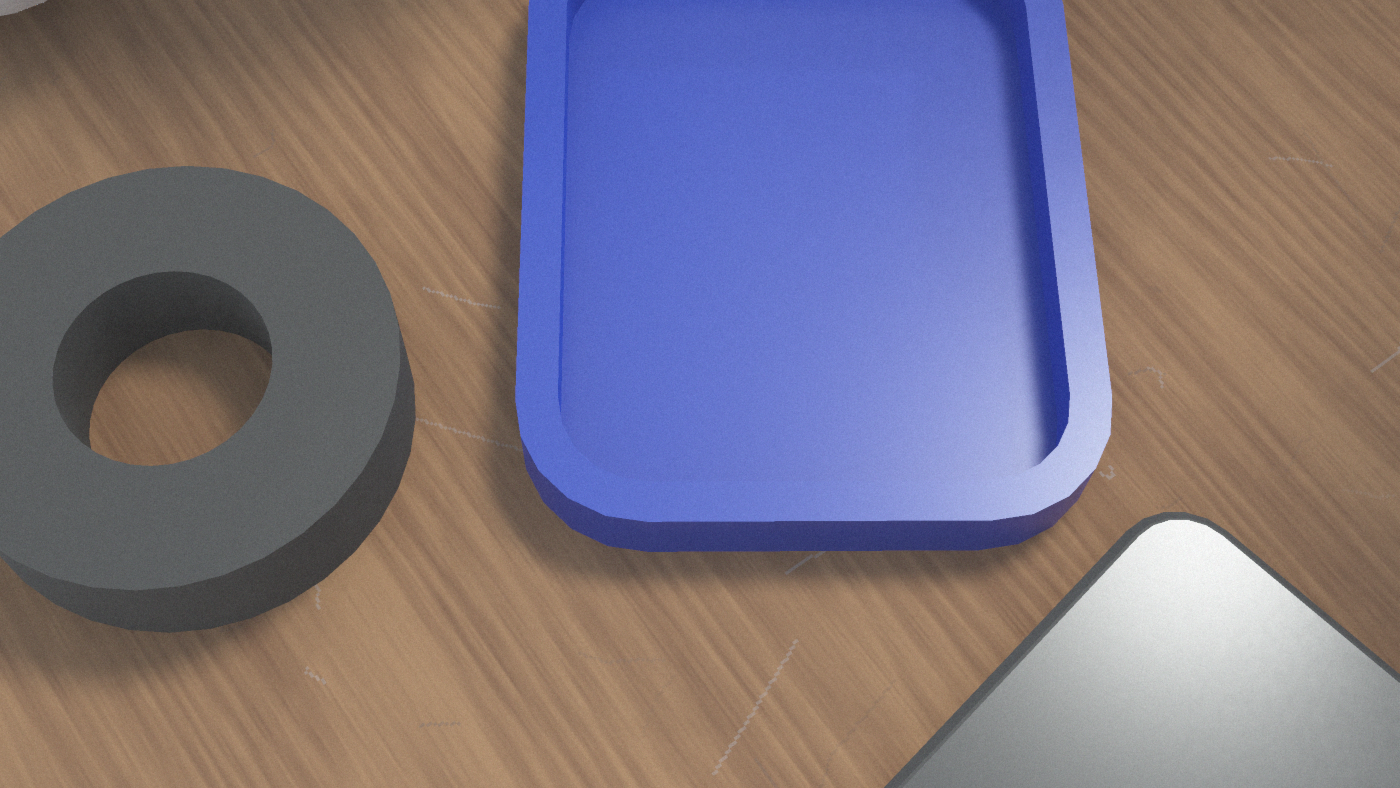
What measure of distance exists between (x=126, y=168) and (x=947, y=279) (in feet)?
0.453

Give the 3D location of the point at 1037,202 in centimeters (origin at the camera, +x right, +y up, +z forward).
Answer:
(5.6, 3.2, 29.5)

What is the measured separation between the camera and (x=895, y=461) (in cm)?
27.7

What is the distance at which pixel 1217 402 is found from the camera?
28.6 cm

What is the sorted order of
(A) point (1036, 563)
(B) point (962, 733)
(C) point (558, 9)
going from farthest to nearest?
(C) point (558, 9) > (A) point (1036, 563) > (B) point (962, 733)

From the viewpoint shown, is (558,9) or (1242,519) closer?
(1242,519)

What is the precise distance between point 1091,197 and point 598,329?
0.285 ft

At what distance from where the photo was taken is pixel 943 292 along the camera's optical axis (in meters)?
0.290

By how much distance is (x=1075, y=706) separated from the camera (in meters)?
0.256

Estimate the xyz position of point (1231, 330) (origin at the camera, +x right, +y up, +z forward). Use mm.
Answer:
(87, 10, 292)

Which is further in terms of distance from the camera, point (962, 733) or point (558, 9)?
point (558, 9)

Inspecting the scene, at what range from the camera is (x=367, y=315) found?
26.8 cm

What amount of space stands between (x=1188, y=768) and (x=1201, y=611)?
0.93 inches

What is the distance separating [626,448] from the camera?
27.7 centimetres

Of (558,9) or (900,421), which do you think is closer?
(900,421)

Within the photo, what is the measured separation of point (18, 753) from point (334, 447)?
63mm

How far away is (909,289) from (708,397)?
0.038 meters

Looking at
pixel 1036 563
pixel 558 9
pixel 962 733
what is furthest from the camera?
pixel 558 9

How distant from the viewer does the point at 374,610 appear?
0.880ft

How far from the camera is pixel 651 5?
314 mm

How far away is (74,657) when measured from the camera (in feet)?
0.867

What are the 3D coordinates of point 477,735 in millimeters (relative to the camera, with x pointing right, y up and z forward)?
(-32, -50, 260)
